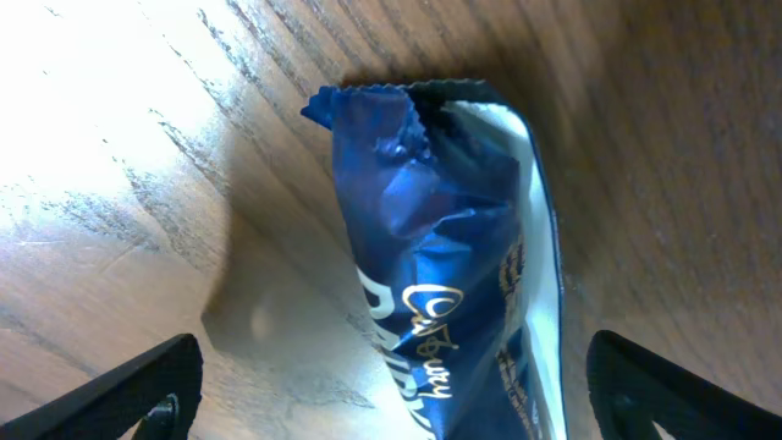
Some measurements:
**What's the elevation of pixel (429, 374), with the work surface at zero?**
About 2.5 centimetres

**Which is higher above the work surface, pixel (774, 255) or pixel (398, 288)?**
Pixel (398, 288)

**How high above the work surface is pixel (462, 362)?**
About 2.4 centimetres

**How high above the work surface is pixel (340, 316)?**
About 0.0 centimetres

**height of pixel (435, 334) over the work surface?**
About 2.5 centimetres

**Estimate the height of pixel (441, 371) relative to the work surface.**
About 2.5 centimetres

